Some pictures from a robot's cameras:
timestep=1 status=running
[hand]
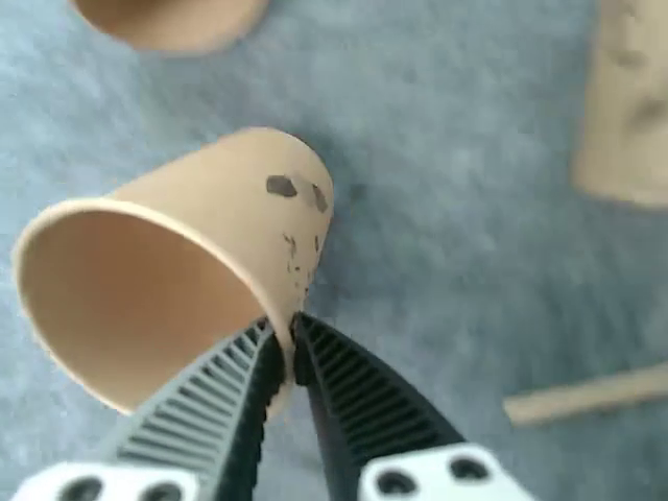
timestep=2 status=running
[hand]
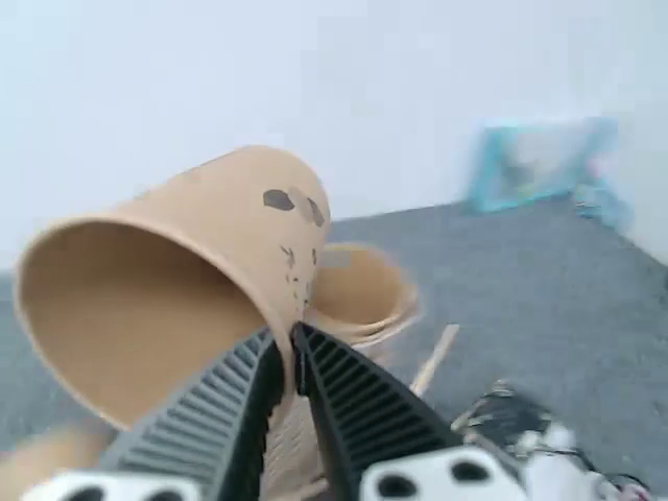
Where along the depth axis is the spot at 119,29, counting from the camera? approx. 0.395 m
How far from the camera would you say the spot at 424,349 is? approx. 0.425 m
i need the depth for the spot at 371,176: approx. 0.619 m
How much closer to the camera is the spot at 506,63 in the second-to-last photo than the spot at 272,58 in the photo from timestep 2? 0.301 m
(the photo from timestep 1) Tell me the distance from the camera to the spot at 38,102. approx. 0.181 m
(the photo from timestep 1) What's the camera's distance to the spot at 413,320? approx. 0.179 m
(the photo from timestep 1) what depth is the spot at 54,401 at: approx. 0.192 m
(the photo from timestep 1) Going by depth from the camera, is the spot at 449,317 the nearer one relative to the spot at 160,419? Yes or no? no
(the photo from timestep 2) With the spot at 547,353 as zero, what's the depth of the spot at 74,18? approx. -0.081 m
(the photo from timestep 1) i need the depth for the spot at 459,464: approx. 0.075 m
